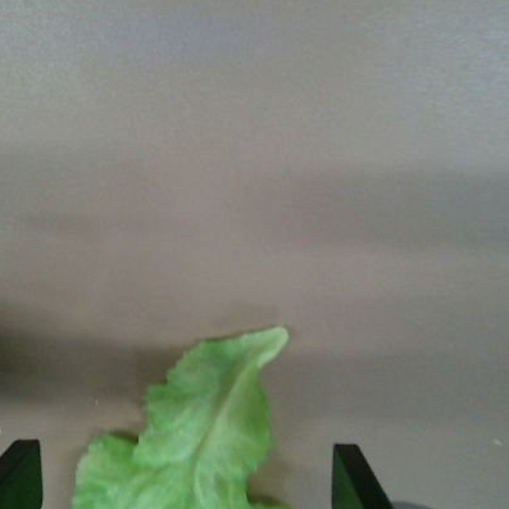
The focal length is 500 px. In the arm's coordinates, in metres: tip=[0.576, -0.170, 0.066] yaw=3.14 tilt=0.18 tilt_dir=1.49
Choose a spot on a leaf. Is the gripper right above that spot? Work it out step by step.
Leaf: at (162, 508)
Where the gripper would land: (200, 368)
Gap right in the picture: about -0.020 m
Gap up in the picture: about -0.075 m
Picture right, in the arm's axes = (cos(yaw), sin(yaw)) = (cos(3.14), sin(3.14)) = (-1.000, 0.002)
Picture up, in the arm's axes = (-sin(yaw), cos(yaw)) = (-0.002, -1.000)
Move = gap right * picture right + gap up * picture up = -0.020 * (-1.000, 0.002) + (-0.075) * (-0.002, -1.000) = (0.020, 0.075) m
Target = tip + move = (0.576, -0.170) + (0.020, 0.075) = (0.596, -0.095) m
Distance to move = sqrt(0.020^2 + 0.075^2) = 0.078 m
Lined up (within 0.02 m)? 0.078 >= 0.02, so no
